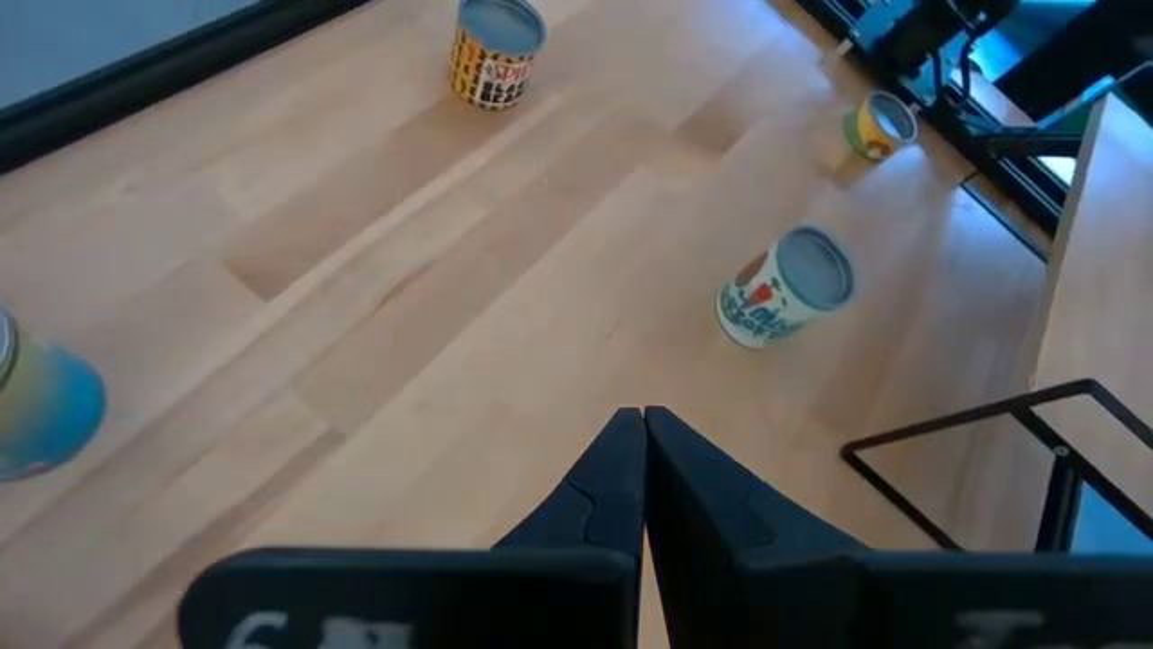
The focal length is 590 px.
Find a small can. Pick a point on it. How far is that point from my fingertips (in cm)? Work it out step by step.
Where the fingertips would meet: at (635, 432), depth ≈ 11.0 cm
Small can: at (789, 287), depth ≈ 39.7 cm
Forward = object depth − fingertip depth = 39.7 − 11.0 = 28.7 cm
Right of the fingertips ≈ 13.2 cm
Down from the fingertips ≈ -4.8 cm
Distance = √(forward² + right² + down²) = √(28.7² + 13.2² + (-4.8)²) = 32.0 cm
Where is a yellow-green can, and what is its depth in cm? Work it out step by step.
Position in the image: (498, 44)
Edge pixels: (452, 52), (533, 56)
Apparent size = √((533 − 452)² + (56 − 52)²) = 81 px
Actual size ≈ 5.9 cm
Distance from the camera = focal length × actual size ÷ apparent size = 590 × 5.9 ÷ 81 = 43.0 cm
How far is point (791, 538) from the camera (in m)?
0.060
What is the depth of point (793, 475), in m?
0.436
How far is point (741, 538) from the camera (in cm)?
6.0
